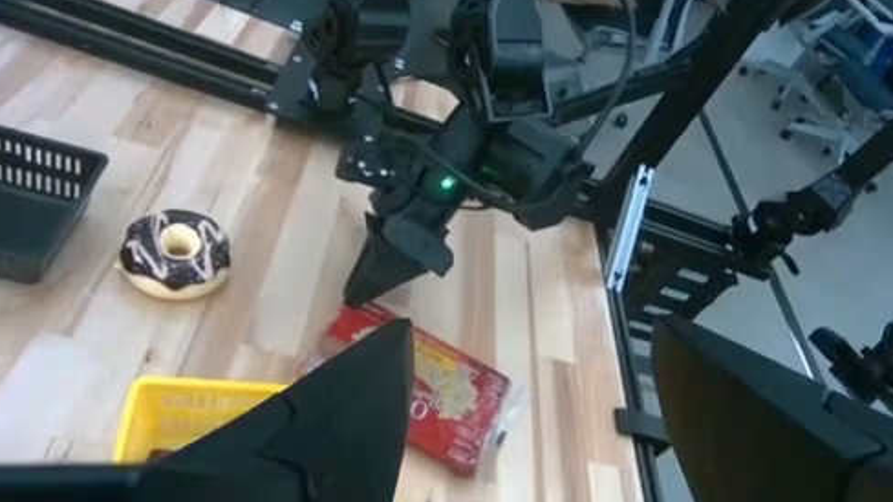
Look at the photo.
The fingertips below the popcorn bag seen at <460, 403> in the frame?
No.
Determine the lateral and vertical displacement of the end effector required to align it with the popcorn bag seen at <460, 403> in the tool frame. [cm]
The alignment correction needed for the popcorn bag seen at <460, 403> in the tool frame is 3.4 cm left and 25.3 cm down.
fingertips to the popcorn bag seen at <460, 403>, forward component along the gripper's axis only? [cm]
The popcorn bag seen at <460, 403> is 33.3 cm ahead.
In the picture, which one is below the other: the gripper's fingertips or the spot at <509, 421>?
In the picture, the spot at <509, 421> is below the gripper's fingertips.
